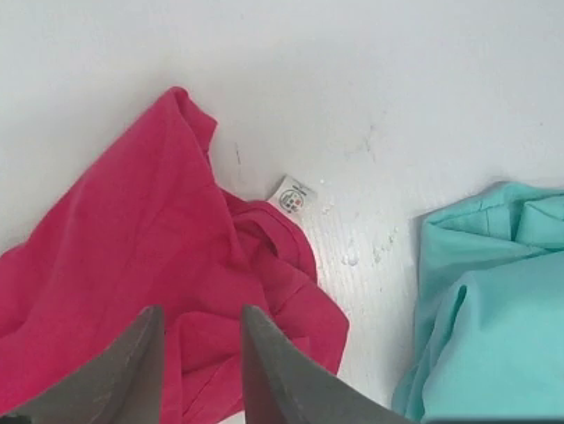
From the camera's own point of view, is the teal cloth at [532, 314] toward its right or left? Right
Scanning the image from left to right, would you reach the small white label at [291, 198] after or before the gripper? After
